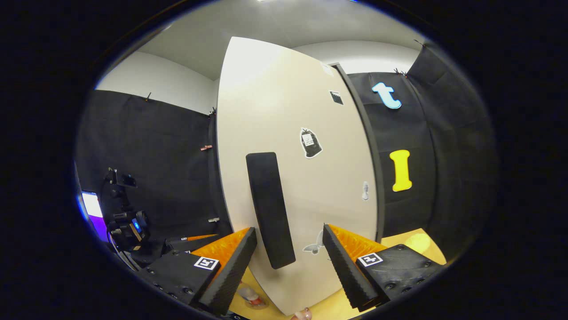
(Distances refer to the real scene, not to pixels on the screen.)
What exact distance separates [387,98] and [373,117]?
0.238m

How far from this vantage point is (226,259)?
7.6 cm

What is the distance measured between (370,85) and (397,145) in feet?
1.782

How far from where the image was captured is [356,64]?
2.932ft

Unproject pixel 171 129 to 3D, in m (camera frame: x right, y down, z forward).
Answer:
(-1.087, -0.367, 0.995)

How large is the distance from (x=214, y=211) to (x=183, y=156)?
0.603 meters

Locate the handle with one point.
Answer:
(270, 209)

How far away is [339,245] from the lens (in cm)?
9.5

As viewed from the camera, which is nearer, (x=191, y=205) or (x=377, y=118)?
(x=377, y=118)

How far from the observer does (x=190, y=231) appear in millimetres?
849

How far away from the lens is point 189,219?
87.5cm

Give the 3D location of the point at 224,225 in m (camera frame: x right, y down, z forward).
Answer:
(-0.517, 0.597, 1.019)

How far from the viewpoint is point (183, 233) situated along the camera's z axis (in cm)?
82.1

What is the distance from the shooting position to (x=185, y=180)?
0.954 meters

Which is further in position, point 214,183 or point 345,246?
point 214,183

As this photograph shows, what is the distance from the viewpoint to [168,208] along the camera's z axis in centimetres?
82.6

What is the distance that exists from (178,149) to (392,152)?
5.461 feet

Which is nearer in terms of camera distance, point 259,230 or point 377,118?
point 259,230
